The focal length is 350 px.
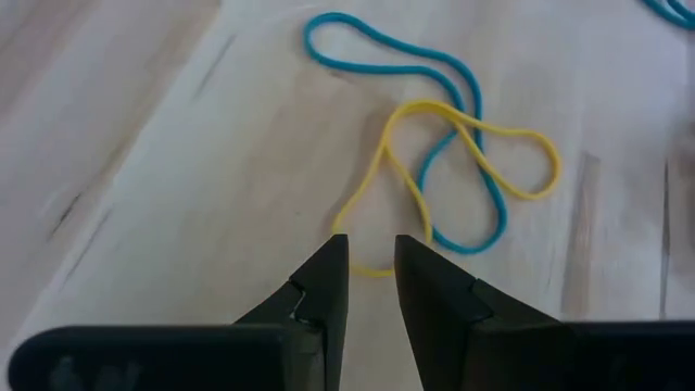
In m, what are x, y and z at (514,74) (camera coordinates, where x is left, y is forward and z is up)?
(-0.083, 0.171, 0.059)

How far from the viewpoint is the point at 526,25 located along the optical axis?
7.16 inches

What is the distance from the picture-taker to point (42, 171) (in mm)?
125

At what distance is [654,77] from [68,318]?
28.2cm

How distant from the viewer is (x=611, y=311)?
142mm

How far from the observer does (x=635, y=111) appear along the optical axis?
0.577 feet

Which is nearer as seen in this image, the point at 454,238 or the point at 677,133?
the point at 454,238

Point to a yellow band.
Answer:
(474, 149)

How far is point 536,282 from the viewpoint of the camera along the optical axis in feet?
0.46

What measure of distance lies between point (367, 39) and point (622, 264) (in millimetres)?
149

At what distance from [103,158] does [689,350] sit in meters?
0.16

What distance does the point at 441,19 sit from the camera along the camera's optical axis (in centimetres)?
17.4

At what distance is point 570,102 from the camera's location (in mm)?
171

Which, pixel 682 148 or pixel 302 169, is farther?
pixel 682 148

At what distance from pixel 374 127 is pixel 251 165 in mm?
53

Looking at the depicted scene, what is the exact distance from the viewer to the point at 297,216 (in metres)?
0.13

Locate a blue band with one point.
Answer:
(381, 60)

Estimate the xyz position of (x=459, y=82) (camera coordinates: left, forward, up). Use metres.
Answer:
(-0.054, 0.164, 0.053)
